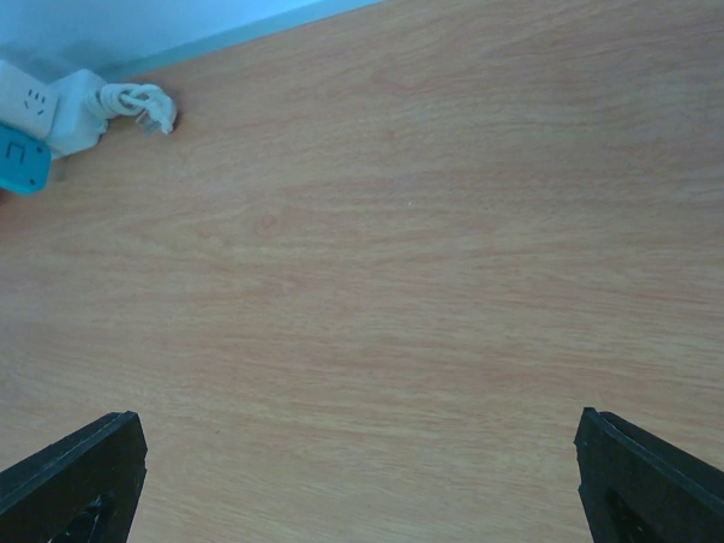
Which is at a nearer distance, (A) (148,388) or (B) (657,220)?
(B) (657,220)

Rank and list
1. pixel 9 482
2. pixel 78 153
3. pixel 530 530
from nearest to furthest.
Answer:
pixel 9 482
pixel 530 530
pixel 78 153

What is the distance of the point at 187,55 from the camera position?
481 mm

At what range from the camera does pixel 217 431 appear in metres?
0.319

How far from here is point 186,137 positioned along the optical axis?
0.423 m

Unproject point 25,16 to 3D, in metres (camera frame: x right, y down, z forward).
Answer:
(-0.344, -0.261, 0.473)

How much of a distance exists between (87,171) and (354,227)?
334mm

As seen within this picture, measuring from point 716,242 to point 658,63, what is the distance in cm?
10.6

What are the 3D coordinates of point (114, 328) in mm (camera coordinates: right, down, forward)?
(-210, 48, 395)

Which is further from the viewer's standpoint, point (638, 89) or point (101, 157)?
point (101, 157)

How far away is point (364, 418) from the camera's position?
0.905 ft

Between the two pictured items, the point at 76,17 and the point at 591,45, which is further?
the point at 76,17

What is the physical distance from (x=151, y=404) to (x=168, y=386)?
0.066 feet

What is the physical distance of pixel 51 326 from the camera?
43.6 centimetres

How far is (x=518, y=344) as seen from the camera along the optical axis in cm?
25.0

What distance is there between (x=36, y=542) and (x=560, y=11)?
1.137ft

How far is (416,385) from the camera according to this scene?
26.8cm

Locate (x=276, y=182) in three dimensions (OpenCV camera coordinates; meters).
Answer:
(-0.065, -0.068, 0.358)

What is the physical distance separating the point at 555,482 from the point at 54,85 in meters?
0.573

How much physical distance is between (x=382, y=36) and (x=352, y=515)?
32.5 centimetres

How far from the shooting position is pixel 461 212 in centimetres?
28.4

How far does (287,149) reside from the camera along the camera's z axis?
14.26 inches

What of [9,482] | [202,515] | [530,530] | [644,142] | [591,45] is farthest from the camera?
[202,515]
